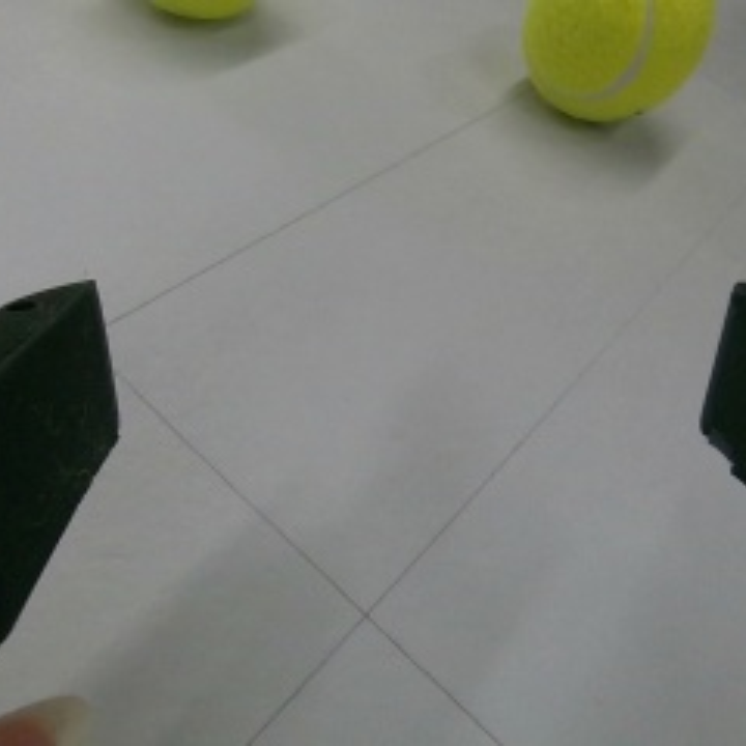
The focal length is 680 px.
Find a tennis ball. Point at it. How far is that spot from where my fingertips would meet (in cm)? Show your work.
Where the fingertips would meet: at (396, 344), depth ≈ 10.8 cm
Tennis ball: at (610, 51), depth ≈ 22.7 cm
Ahead = object depth - fingertip depth = 22.7 - 10.8 = 11.9 cm
Right of the fingertips ≈ 7.8 cm
Down from the fingertips ≈ -10.4 cm
Straight-line distance = √(ahead² + right² + down²) = √(11.9² + 7.8² + (-10.4)²) = 17.6 cm
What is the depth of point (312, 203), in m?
0.207
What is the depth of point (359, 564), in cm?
13.9
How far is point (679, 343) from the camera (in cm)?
19.9
